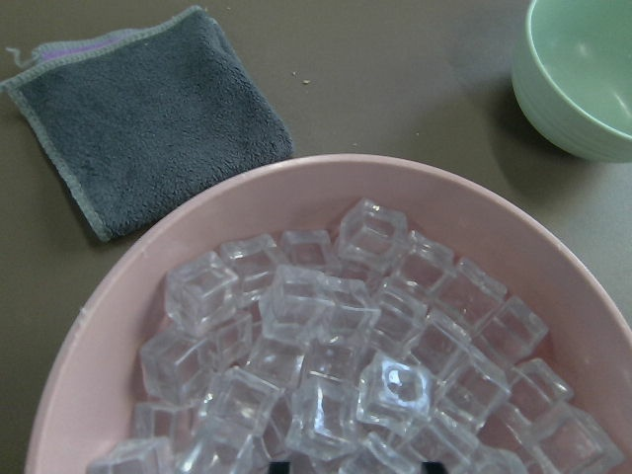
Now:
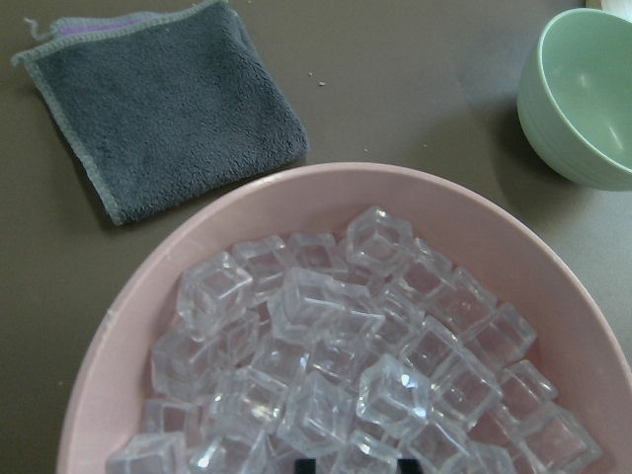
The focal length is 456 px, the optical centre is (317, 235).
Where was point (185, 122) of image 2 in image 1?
[167, 133]
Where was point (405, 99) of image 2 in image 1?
[393, 88]
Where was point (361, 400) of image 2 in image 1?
[360, 400]
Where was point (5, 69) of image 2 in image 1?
out of view
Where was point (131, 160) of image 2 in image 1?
[116, 176]
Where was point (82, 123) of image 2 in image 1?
[66, 144]
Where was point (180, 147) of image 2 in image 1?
[163, 158]
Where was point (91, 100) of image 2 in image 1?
[73, 120]
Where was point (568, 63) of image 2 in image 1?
[562, 34]
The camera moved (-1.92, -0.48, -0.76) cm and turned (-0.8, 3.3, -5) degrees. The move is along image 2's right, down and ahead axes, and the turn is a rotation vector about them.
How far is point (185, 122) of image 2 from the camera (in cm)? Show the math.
Same point in image 1: (167, 133)
Lens distortion: small
Without the rotation = (167, 133) rotated by (0.8, -3.3, 5) degrees = (147, 110)
Shift in x = 147 - 185 = -38 px
Pixels from centre = 147 - 317 = -170 px
Depth = (focal length * move right - pixels from centre * move ahead) / shift = (456 * (-1.92) - (-170) * (-0.76)) / (-38) = (-875.52 - 129.2) / (-38) = -1004.72 / (-38) = 26.4 cm
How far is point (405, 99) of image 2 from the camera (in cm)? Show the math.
Same point in image 1: (393, 88)
Lens distortion: small
Without the rotation = (393, 88) rotated by (0.8, -3.3, 5) degrees = (379, 88)
Shift in x = 379 - 405 = -26 px
Pixels from centre = 379 - 317 = 62 px
Depth = (focal length * move right - pixels from centre * move ahead) / shift = (456 * (-1.92) - 62 * (-0.76)) / (-26) = (-875.52 - (-47.12)) / (-26) = -828.4 / (-26) = 31.9 cm
